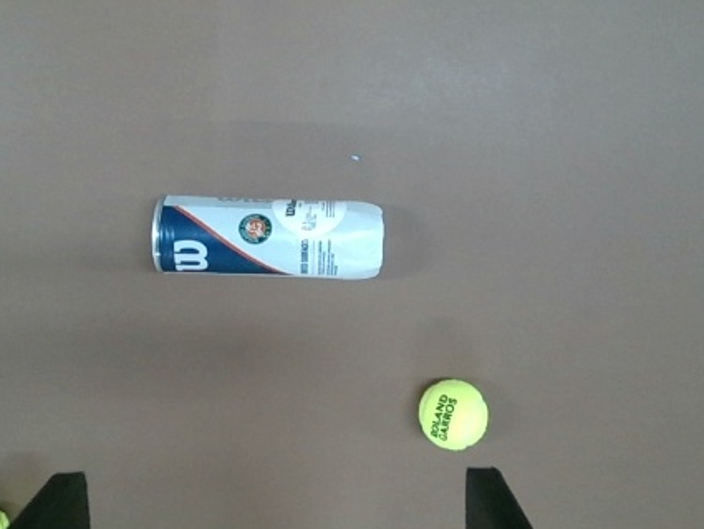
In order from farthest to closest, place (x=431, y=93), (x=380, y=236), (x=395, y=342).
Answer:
(x=395, y=342)
(x=431, y=93)
(x=380, y=236)

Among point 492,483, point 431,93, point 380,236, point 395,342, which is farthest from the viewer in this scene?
point 395,342

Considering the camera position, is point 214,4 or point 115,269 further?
point 115,269

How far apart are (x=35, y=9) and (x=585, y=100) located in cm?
54.9

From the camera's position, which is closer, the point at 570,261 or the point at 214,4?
the point at 214,4

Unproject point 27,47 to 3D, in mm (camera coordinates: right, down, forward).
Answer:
(-322, -215, 612)

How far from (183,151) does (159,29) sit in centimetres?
12.1

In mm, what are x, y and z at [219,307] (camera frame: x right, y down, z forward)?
(-138, 45, 664)

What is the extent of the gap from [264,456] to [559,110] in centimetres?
47.2

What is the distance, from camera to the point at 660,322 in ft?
2.232

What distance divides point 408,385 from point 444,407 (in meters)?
0.060

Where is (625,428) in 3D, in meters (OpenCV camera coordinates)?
(0.291, 0.175, 0.700)

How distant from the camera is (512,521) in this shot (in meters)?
0.126

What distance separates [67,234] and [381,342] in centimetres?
34.5

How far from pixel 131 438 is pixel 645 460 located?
21.81 inches

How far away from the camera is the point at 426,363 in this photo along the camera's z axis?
2.234 feet

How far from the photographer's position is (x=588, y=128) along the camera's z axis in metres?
0.643

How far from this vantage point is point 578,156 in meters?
0.648

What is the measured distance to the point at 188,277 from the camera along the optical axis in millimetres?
658

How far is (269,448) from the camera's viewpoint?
692mm

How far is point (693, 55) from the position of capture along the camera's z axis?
63.4 centimetres

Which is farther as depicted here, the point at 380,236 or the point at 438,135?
the point at 438,135

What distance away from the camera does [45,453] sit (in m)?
0.685
